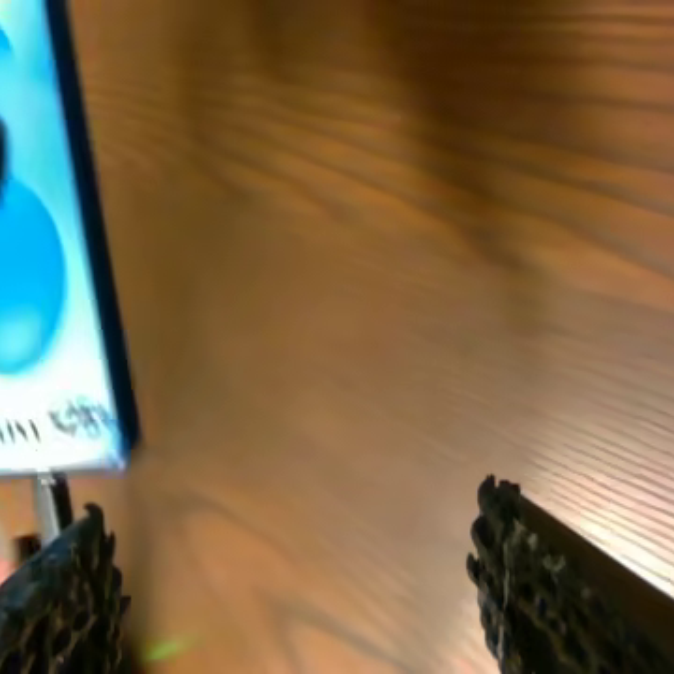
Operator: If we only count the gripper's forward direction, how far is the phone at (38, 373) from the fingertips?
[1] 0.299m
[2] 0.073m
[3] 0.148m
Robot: [2] 0.073m
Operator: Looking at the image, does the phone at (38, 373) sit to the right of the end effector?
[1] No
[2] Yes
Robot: [1] No
